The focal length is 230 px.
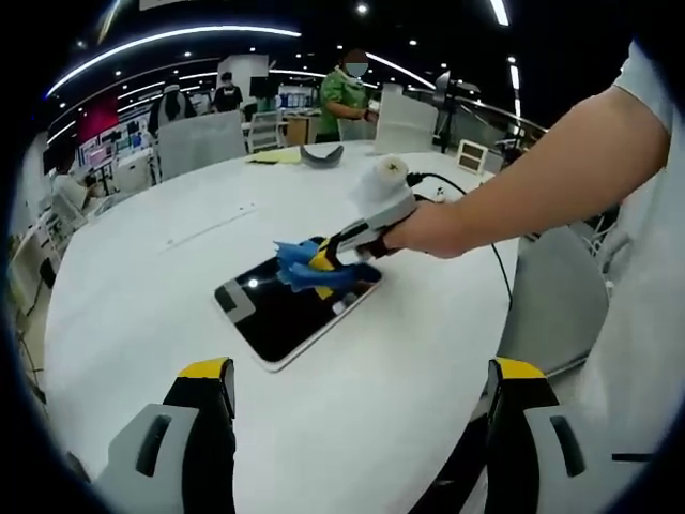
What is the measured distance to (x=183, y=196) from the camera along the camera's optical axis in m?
0.56

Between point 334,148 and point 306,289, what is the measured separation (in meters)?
1.08

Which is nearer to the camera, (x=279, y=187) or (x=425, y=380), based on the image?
(x=425, y=380)

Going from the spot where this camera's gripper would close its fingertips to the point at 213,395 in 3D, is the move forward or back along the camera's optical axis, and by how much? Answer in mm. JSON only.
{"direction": "back", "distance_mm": 58}

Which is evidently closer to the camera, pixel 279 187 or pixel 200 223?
pixel 200 223

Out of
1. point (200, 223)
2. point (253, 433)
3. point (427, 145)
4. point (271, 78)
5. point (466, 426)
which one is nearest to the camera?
point (253, 433)

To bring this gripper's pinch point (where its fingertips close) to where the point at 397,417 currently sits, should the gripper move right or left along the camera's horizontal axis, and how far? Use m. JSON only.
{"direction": "right", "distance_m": 0.048}

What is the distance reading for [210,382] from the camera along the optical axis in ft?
0.24

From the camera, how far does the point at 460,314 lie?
329 millimetres

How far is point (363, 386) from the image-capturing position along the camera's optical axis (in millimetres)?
230

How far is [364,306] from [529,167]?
0.27 m

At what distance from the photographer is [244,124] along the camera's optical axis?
8.205ft

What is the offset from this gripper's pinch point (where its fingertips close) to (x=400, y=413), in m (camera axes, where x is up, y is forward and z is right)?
(-0.114, 0.081, 0.052)

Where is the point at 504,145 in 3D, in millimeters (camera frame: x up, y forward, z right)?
(2759, 3936, 3478)

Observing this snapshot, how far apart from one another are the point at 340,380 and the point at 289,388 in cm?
5.9

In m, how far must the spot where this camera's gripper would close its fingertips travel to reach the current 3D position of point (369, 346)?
0.16

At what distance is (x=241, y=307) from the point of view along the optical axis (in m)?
0.28

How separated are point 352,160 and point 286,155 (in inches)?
12.26

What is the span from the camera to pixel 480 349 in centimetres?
27.8

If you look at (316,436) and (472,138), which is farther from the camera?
(472,138)

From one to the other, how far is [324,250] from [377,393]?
0.21m

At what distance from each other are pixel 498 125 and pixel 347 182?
6.50 metres

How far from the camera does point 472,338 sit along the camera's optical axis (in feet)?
0.96

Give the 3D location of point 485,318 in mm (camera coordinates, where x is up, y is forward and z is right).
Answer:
(-91, 324, 214)

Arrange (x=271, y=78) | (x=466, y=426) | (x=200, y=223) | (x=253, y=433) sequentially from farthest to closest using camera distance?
(x=271, y=78), (x=200, y=223), (x=466, y=426), (x=253, y=433)

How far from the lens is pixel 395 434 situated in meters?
0.19

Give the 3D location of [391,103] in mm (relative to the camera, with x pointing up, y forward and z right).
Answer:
(841, 972, 187)
